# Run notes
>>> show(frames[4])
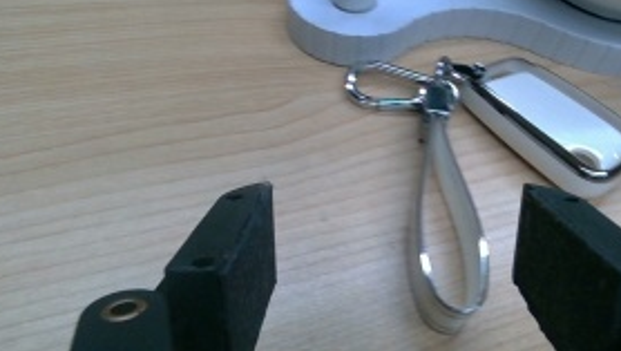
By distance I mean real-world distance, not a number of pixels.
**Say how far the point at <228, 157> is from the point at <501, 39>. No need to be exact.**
roughly 20 cm

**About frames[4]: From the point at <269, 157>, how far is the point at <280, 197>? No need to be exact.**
roughly 3 cm

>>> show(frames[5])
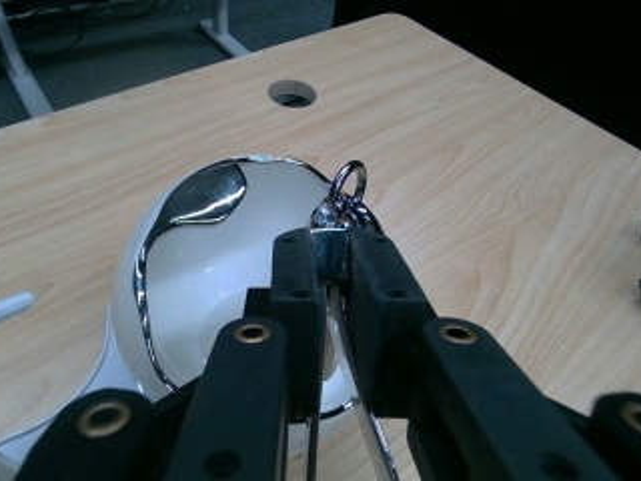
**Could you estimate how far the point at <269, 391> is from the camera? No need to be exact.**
roughly 6 cm

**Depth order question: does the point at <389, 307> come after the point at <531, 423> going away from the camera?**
yes

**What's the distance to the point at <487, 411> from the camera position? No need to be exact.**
roughly 6 cm

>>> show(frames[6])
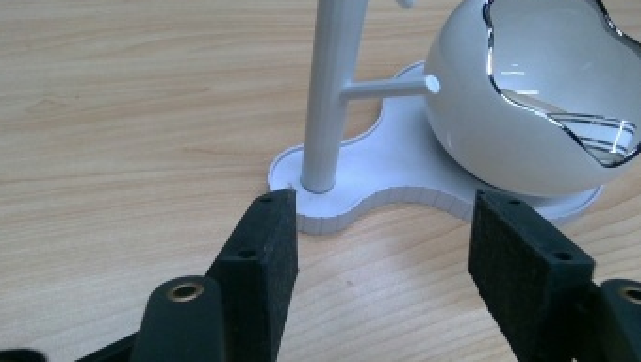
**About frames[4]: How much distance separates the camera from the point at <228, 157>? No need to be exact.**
roughly 25 cm

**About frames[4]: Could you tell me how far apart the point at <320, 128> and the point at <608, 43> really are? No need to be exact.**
roughly 19 cm

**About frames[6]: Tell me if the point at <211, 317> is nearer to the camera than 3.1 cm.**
no

